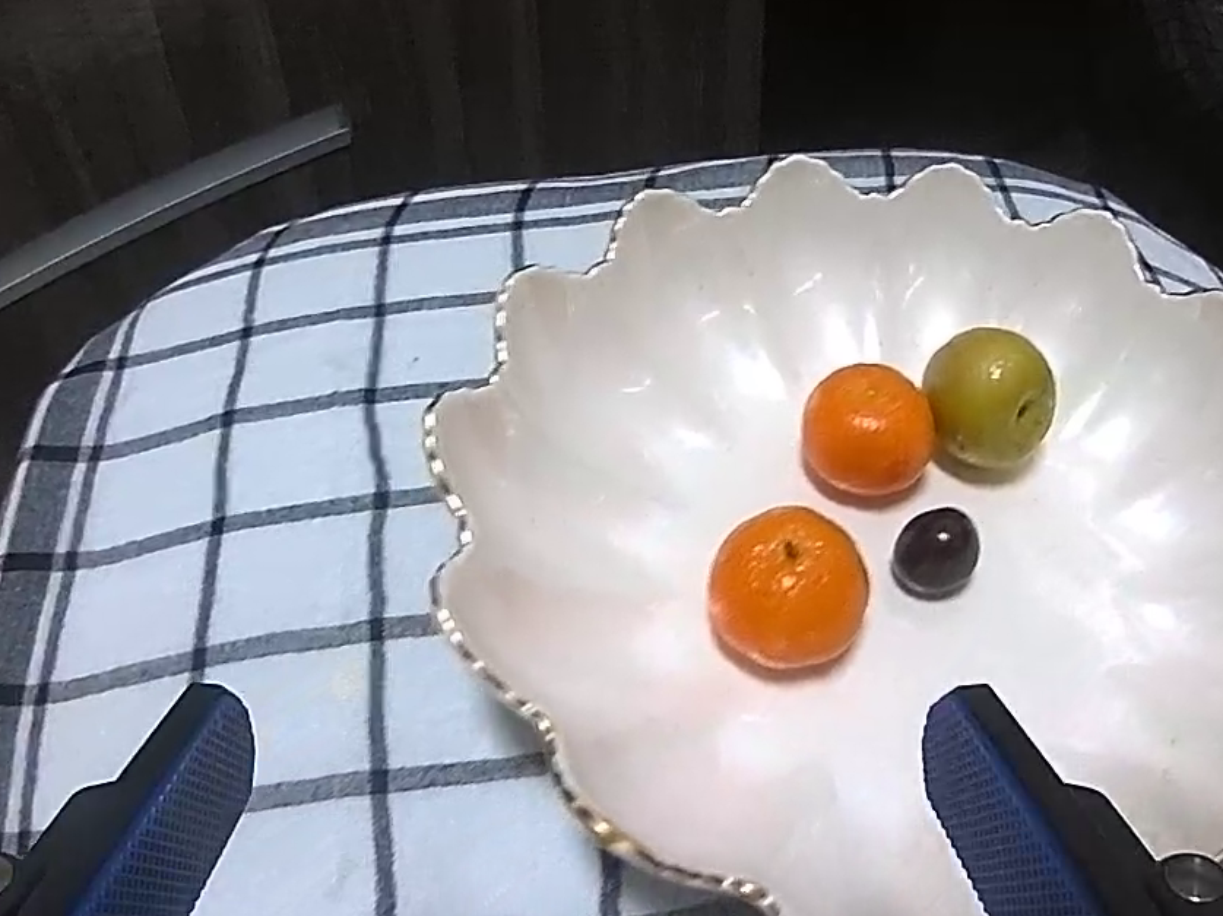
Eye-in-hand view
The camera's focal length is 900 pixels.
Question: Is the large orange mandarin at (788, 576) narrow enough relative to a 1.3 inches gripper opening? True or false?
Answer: False.

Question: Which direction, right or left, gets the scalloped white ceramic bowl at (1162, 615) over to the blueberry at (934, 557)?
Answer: Left.

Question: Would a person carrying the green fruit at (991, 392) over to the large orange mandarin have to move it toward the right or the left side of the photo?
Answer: Left.

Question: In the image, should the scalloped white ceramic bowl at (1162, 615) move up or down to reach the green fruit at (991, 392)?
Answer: Up.

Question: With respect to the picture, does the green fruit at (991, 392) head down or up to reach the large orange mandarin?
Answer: Down.

